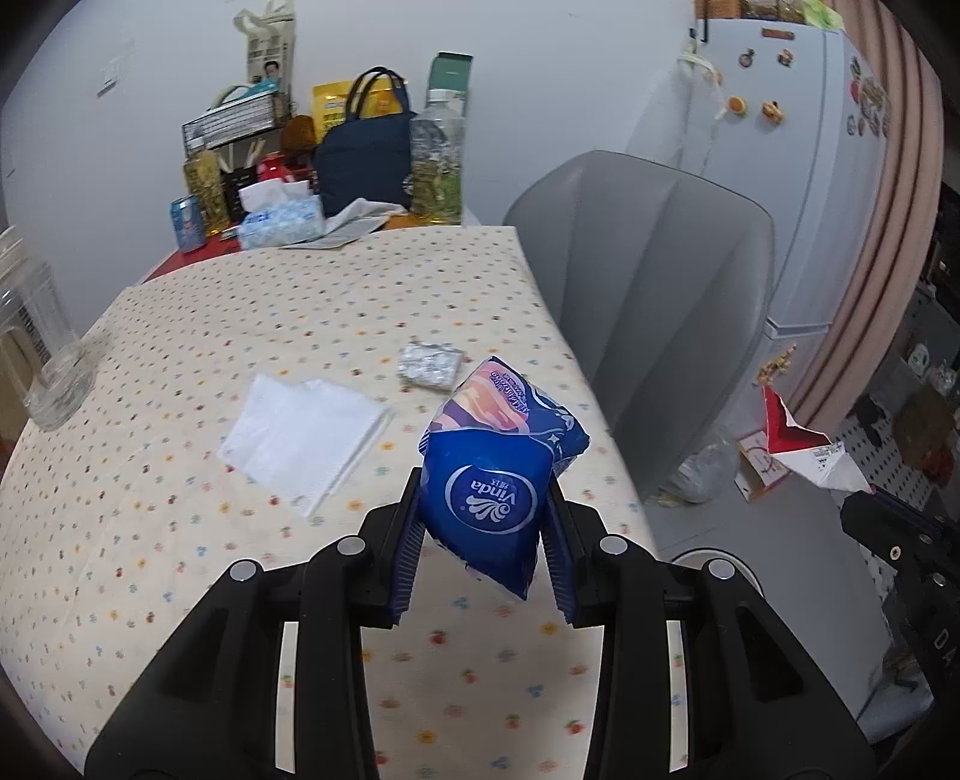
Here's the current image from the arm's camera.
What's the straight distance from the can at column 185, row 212 over to the blue wrapper at column 491, row 448? Answer in cm. No need to be exact. Number only.

76

I'm about to grab the blue wrapper at column 491, row 448. How wide is it? Answer in cm. No need to be exact. Number only.

4

Tell me how far into the scene the blue wrapper at column 491, row 448 sits, measured from the camera. Answer in cm. No need to be exact. Number only.

11

